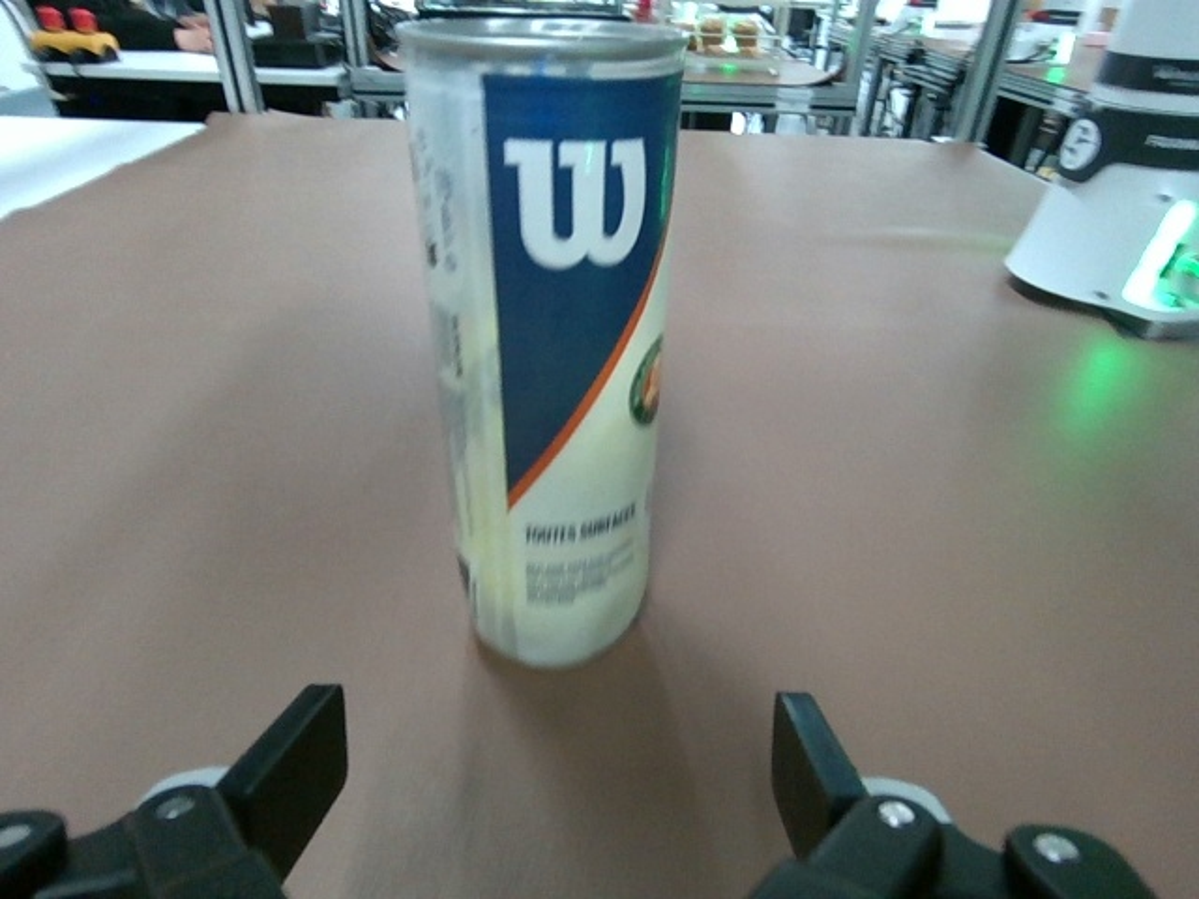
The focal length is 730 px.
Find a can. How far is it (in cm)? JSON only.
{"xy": [551, 338], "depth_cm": 19.5}
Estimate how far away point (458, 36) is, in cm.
16.0
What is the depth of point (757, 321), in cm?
55.2
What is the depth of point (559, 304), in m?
0.189
